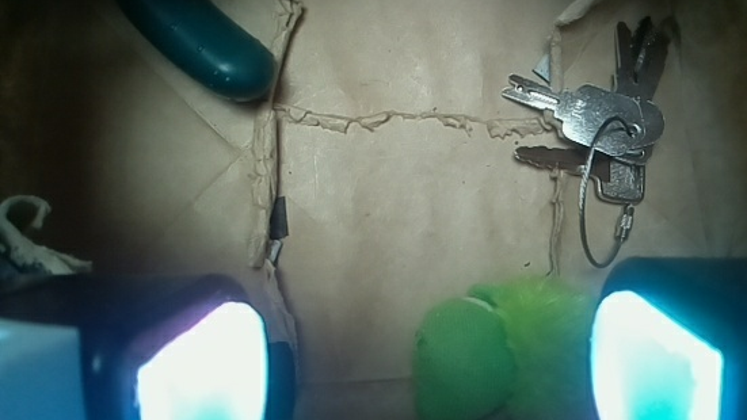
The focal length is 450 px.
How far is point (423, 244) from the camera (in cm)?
15.9
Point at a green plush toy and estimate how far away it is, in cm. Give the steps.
Location: (473, 358)
Endpoints: (500, 285), (503, 407)
Apparent span = sqrt((503 - 500)^2 + (407 - 285)^2) = 122 px
Real span: about 3.5 cm
Depth = focal length * real span / apparent span = 450 * 3.5 / 122 = 12.9 cm
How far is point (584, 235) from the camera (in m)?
0.163
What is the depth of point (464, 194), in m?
0.163
